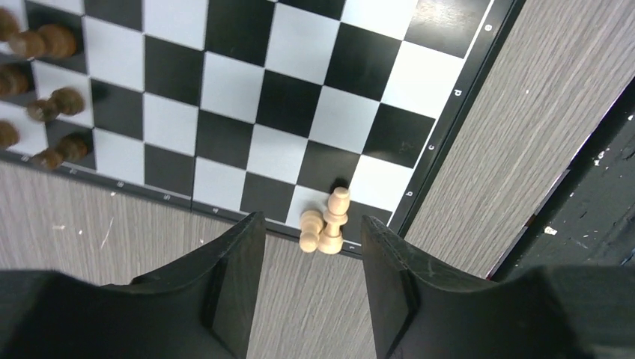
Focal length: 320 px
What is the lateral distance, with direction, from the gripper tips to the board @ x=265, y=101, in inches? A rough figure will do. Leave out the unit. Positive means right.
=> -1
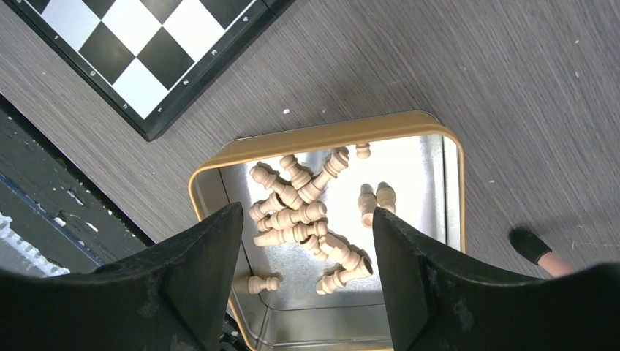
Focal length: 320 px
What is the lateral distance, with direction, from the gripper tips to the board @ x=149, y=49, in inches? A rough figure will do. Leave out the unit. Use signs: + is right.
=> -4
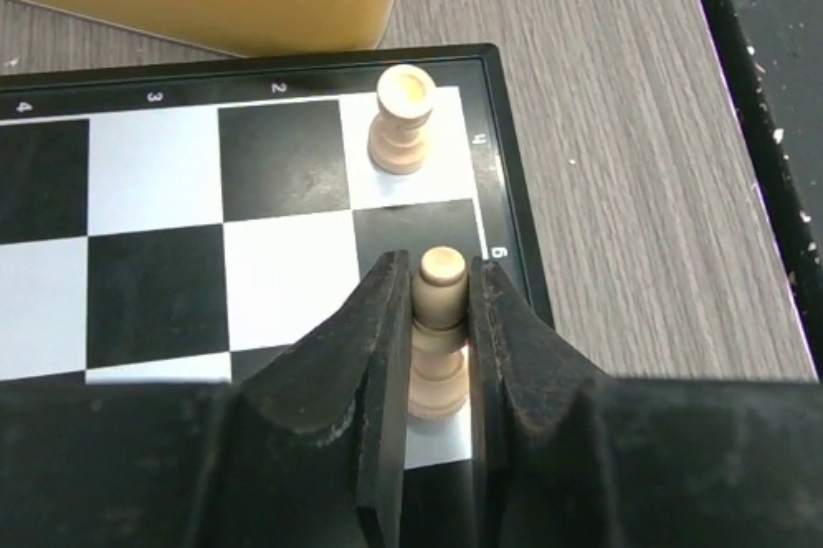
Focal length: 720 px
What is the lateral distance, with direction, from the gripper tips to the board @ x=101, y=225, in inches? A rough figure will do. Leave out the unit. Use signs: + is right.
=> -3
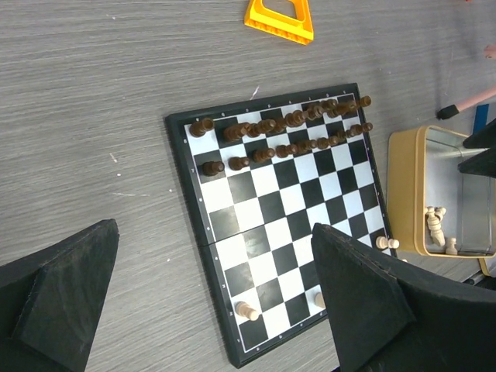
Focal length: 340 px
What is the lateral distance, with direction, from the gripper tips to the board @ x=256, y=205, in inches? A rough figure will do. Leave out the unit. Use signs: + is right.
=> 2
